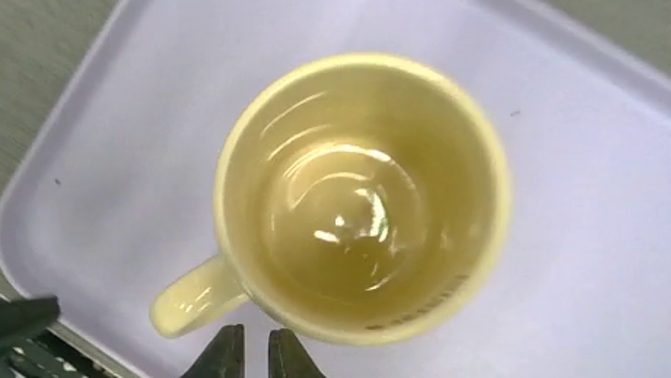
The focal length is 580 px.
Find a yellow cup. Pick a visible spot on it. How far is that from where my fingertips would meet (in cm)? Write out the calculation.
Where the fingertips would meet: pixel (255, 341), depth: about 14.9 cm
Yellow cup: pixel (305, 186), depth: about 21.5 cm
Forward = object depth - fingertip depth = 21.5 - 14.9 = 6.6 cm
Right of the fingertips: about 1.8 cm
Down from the fingertips: about -5.0 cm
Straight-line distance = sqrt(forward^2 + right^2 + down^2) = sqrt(6.6^2 + 1.8^2 + (-5.0)^2) = 8.5 cm
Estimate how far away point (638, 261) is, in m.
0.239
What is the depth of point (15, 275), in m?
0.257
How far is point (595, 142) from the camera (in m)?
0.241
